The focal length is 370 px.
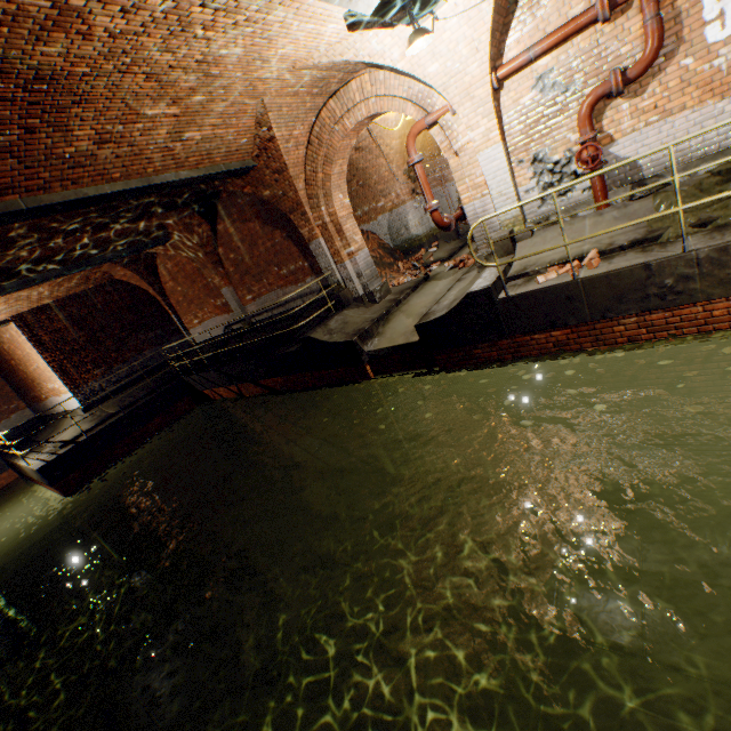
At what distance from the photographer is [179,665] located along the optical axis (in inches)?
359

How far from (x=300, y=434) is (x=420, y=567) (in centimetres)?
545

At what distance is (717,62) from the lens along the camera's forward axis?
512 cm

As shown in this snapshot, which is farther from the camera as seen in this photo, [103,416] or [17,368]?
[17,368]

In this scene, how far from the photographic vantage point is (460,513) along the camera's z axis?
8602mm

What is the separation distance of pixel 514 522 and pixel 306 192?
9.31 m

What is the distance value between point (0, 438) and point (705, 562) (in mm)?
27425

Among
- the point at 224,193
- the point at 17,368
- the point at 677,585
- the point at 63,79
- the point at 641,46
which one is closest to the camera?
the point at 63,79

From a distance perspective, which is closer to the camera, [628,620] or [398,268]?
[628,620]

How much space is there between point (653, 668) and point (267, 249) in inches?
490

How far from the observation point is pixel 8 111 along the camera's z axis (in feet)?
13.5

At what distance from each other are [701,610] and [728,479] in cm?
202

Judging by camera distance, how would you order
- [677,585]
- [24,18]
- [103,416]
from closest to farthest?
1. [24,18]
2. [677,585]
3. [103,416]

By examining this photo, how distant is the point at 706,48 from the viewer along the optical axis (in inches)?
201

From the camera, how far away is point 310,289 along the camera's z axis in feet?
37.5

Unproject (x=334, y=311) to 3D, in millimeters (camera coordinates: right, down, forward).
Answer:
(-882, -1524, 10266)

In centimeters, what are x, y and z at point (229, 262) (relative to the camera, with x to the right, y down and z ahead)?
(-476, -361, 1276)

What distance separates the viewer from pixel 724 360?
4996mm

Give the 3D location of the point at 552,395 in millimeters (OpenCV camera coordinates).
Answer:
(3367, 546, 6590)

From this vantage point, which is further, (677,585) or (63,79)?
(677,585)

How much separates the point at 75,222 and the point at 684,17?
11422 mm

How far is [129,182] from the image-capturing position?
6.48m

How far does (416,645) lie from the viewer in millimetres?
7086
